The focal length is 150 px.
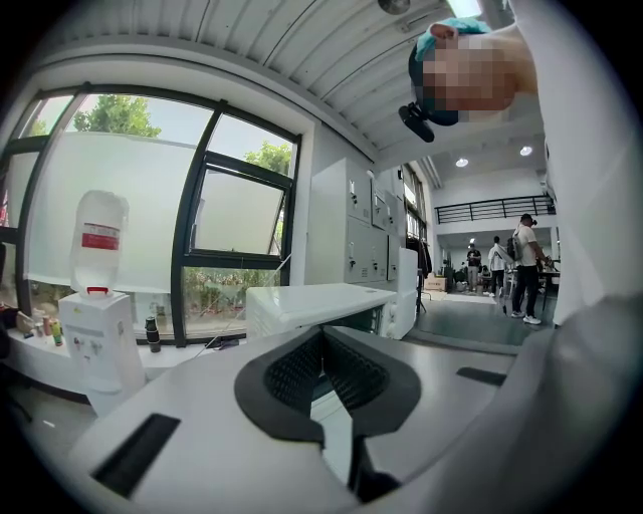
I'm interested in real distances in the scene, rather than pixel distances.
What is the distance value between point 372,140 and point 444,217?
6258mm

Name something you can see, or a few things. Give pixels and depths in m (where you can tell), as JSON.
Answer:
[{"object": "water dispenser", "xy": [95, 331]}, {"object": "oven", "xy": [323, 301], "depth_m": 0.334}]

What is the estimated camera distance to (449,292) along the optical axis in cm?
384.1

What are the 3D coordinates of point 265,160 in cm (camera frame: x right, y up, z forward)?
(-56.4, 98.6, 137.7)

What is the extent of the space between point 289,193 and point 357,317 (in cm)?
136.2

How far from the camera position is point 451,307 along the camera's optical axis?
2.34 meters

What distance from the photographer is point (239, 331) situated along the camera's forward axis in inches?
46.10

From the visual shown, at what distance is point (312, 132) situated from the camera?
1.37 metres

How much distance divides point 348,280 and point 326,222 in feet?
1.46

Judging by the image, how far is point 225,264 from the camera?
1.10 metres

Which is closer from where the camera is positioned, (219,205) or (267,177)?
(219,205)

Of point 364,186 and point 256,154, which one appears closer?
point 364,186

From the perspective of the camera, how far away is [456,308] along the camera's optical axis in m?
2.23

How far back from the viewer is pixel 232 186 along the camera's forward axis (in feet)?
4.02

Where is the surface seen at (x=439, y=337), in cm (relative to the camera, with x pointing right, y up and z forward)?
(134.0, -93.4, 132.1)

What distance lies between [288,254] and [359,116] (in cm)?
193.2

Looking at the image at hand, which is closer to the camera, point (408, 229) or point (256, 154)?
point (256, 154)

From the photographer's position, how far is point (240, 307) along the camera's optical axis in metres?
1.30
